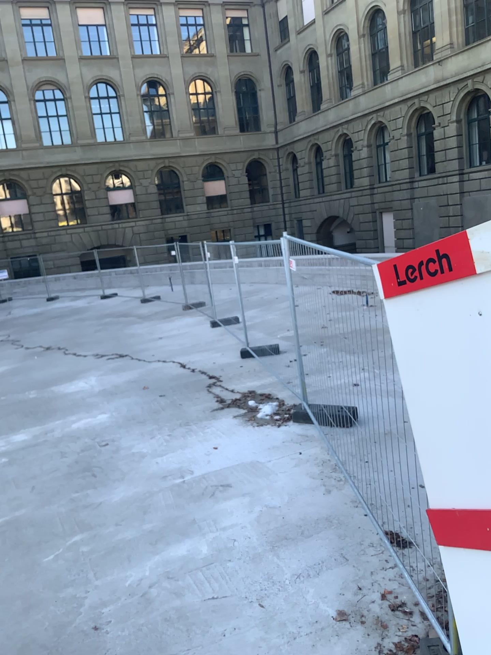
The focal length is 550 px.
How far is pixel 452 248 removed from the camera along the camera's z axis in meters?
1.87

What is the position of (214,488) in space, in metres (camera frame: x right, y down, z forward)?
(-0.25, 1.41, 4.58)

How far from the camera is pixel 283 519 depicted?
13.3 ft

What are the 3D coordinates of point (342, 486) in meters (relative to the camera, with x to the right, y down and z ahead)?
(0.80, 1.35, 4.45)

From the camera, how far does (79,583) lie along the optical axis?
3617mm

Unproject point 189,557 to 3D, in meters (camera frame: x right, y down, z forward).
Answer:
(-0.38, 1.62, 3.74)

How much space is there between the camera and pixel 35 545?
13.5ft

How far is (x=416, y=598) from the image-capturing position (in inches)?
124

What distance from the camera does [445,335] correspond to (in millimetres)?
1978

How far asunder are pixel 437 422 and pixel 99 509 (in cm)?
331

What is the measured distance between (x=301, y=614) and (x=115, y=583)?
1247mm

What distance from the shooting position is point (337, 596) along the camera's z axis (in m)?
3.27

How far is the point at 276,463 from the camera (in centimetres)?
489

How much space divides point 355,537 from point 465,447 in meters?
2.09

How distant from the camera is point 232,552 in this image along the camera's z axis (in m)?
3.75
